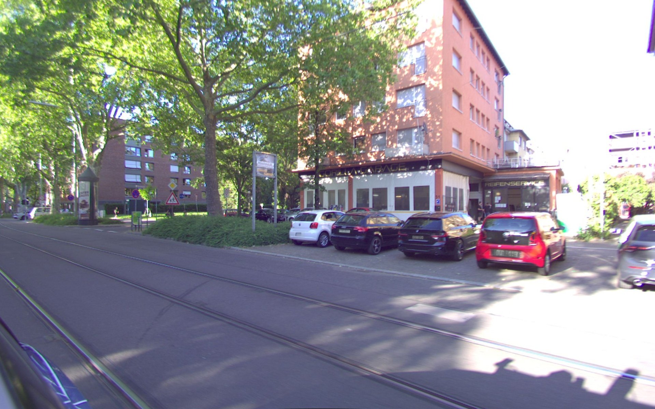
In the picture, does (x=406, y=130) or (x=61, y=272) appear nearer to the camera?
(x=61, y=272)

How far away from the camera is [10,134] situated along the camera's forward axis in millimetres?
33547

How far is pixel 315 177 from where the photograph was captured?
81.0 feet

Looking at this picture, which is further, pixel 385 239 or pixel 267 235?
pixel 267 235

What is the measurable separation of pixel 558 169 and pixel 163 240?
3031cm

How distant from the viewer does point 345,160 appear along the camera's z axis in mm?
27449

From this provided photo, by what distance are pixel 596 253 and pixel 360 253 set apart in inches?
298

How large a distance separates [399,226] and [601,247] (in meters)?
7.84

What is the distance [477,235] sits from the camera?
8.91 meters

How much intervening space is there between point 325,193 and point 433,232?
19360 millimetres

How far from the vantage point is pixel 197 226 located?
52.5 ft

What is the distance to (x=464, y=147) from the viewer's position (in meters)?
25.9

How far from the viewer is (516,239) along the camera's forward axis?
27.2ft

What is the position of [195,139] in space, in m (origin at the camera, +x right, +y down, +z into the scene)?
(-11.65, -5.74, 31.31)

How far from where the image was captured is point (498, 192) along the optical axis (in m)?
35.7

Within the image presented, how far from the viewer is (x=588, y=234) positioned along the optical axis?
1491 cm

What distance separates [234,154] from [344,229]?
737 inches

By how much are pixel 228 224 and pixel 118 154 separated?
71.5 m

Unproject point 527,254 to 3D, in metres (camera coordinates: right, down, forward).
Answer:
(4.86, 1.17, 8.07)

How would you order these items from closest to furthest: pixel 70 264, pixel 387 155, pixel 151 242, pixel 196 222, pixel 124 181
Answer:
pixel 70 264, pixel 151 242, pixel 196 222, pixel 387 155, pixel 124 181

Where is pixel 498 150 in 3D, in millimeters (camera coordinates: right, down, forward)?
(18264, -5301, 35307)

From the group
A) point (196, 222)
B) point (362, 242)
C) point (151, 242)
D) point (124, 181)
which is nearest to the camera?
point (362, 242)

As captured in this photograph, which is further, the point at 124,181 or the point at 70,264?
the point at 124,181
